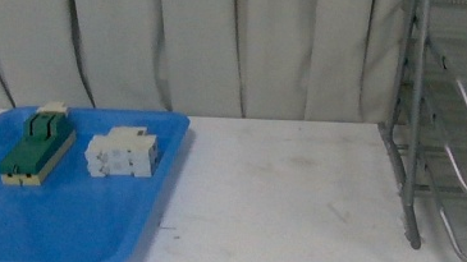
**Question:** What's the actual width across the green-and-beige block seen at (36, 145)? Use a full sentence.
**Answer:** Measured across, the green-and-beige block seen at (36, 145) comes to 59 mm.

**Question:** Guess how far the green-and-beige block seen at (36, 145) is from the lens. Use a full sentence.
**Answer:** From where the picture was taken, the green-and-beige block seen at (36, 145) is about 620 mm away.

